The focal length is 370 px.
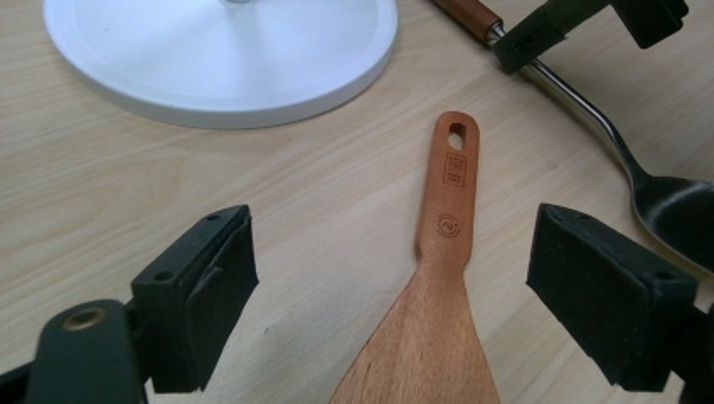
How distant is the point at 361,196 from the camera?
0.179m

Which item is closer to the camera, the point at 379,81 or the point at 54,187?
the point at 54,187

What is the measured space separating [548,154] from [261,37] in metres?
0.181

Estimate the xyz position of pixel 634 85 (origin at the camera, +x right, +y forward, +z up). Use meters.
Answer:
(0.197, 0.258, 0.084)

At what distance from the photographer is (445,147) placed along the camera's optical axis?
191 mm

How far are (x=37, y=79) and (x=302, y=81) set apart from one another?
5.43 inches

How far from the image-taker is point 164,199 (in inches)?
6.48

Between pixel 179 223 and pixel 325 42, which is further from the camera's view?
pixel 325 42

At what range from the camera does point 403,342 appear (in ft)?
0.456

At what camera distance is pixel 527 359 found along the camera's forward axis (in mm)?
149

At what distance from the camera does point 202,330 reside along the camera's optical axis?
0.070 metres

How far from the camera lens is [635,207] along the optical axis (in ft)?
0.637

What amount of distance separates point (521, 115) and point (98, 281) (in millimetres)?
235

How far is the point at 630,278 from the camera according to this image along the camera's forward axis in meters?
0.066

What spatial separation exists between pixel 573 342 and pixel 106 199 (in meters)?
0.212

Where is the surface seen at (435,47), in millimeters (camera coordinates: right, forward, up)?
(53, 250, 106)

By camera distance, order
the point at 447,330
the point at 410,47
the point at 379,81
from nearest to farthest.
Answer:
1. the point at 447,330
2. the point at 379,81
3. the point at 410,47

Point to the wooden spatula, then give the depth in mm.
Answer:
[438,320], 145 mm
